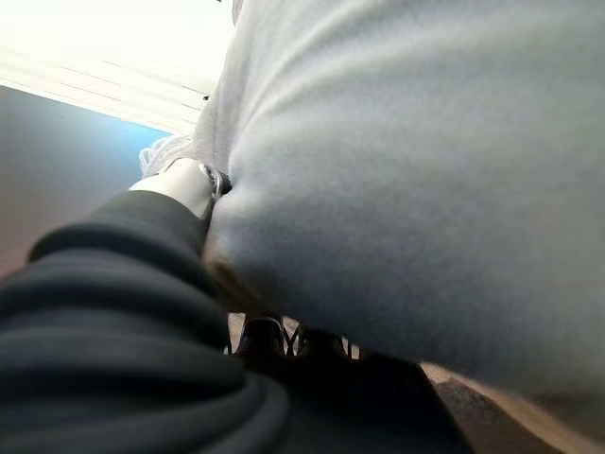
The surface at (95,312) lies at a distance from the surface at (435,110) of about 7.2 centimetres.
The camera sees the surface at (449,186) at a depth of 5.1 centimetres.
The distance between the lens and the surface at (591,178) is 4.3 centimetres.
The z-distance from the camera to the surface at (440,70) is 5.2 centimetres.
